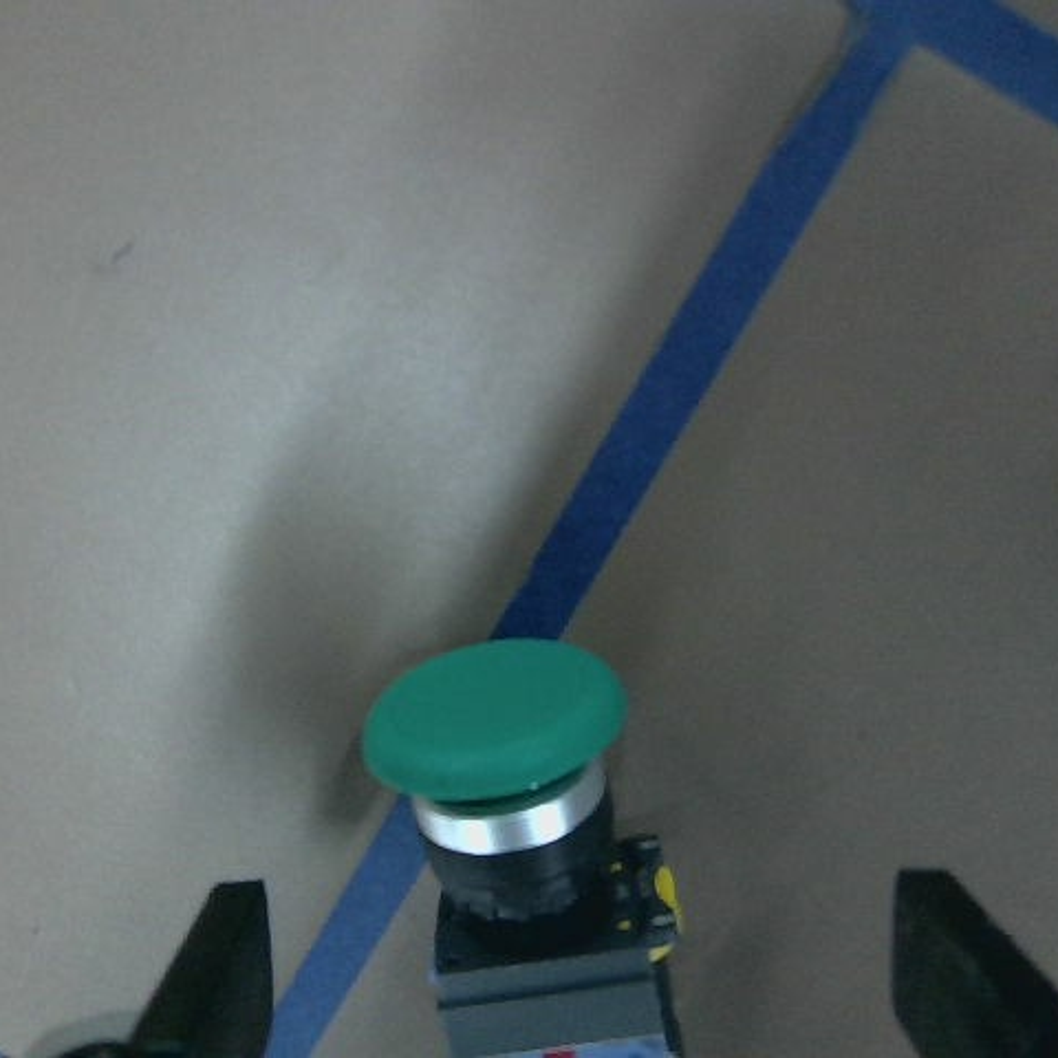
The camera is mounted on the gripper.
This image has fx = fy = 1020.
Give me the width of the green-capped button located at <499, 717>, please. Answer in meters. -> 0.039 m.
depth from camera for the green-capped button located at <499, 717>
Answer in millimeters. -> 145 mm.
